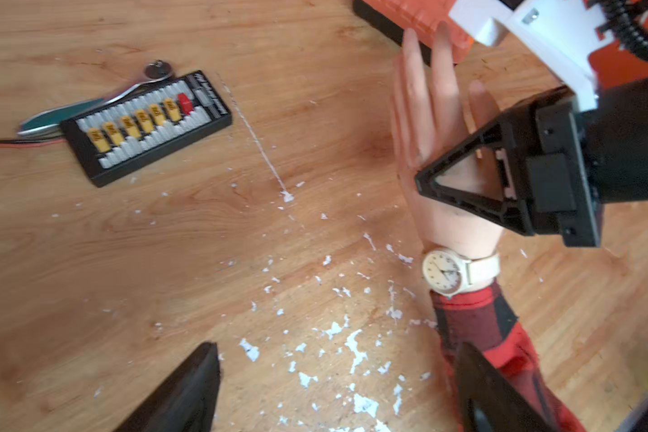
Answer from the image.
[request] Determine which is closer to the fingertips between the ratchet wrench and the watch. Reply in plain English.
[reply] Should be the watch.
